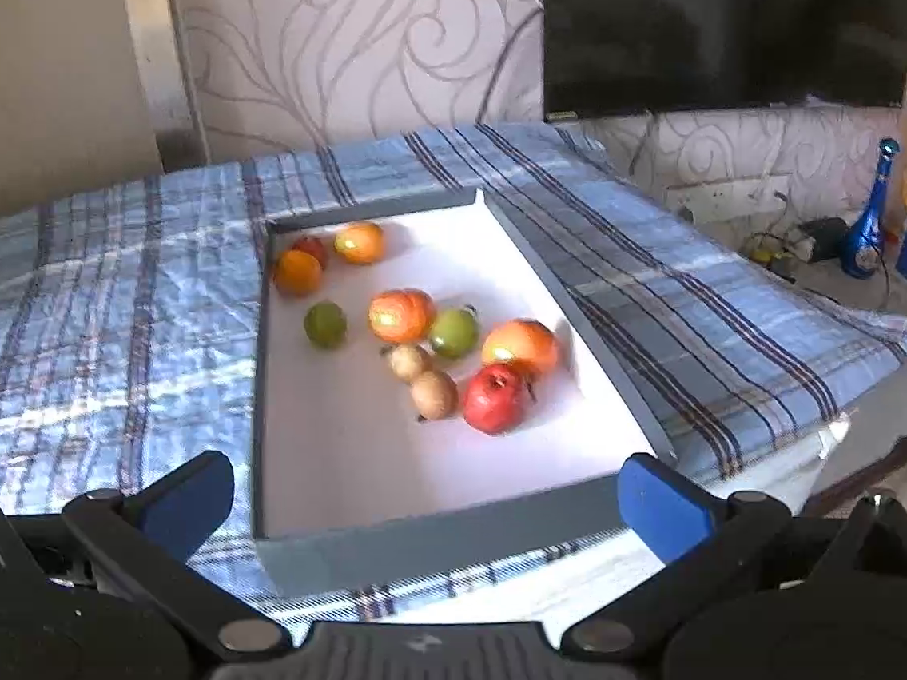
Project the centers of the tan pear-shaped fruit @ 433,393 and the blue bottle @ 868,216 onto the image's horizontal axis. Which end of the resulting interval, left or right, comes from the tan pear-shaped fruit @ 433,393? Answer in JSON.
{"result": "left"}

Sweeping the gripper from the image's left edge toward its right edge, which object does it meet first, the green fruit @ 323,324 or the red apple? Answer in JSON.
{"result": "the green fruit"}

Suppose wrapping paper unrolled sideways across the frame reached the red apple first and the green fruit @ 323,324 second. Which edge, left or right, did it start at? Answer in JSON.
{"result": "right"}

